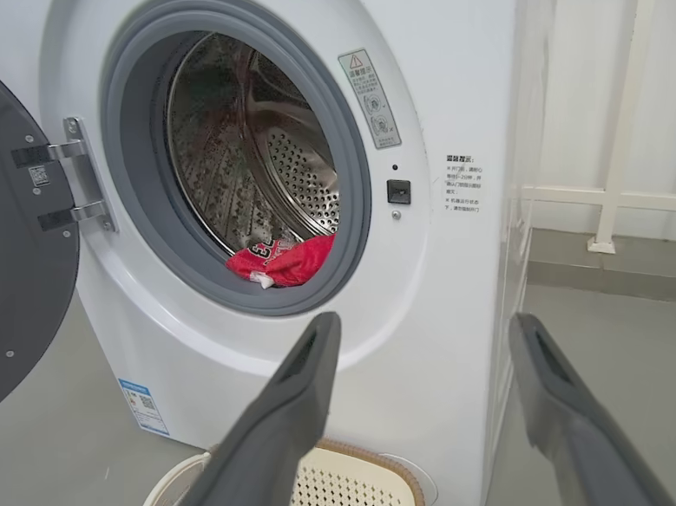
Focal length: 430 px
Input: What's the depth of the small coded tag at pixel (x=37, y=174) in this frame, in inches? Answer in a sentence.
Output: By my estimate, the small coded tag at pixel (x=37, y=174) is 21.2 inches from the camera.
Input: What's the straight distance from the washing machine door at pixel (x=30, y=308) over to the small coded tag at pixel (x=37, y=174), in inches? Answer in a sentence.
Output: The straight-line distance between the washing machine door at pixel (x=30, y=308) and the small coded tag at pixel (x=37, y=174) is 6.1 inches.
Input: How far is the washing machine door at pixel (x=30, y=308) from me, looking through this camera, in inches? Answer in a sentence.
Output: The z-distance from the camera to the washing machine door at pixel (x=30, y=308) is 21.6 inches.
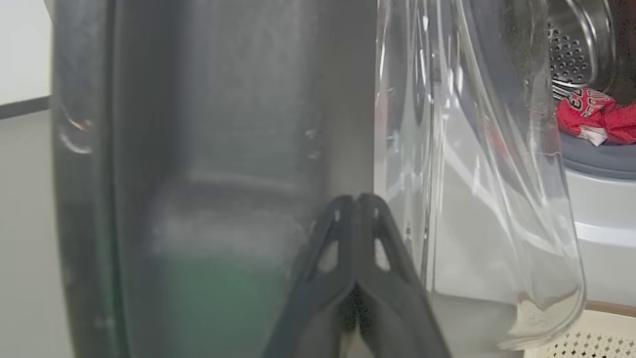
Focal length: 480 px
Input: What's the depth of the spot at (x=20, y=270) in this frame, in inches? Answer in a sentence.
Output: By my estimate, the spot at (x=20, y=270) is 38.7 inches from the camera.
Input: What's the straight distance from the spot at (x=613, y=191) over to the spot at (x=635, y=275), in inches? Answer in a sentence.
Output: The straight-line distance between the spot at (x=613, y=191) and the spot at (x=635, y=275) is 4.4 inches.
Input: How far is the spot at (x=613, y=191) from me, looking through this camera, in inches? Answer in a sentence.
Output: The z-distance from the camera to the spot at (x=613, y=191) is 20.1 inches.
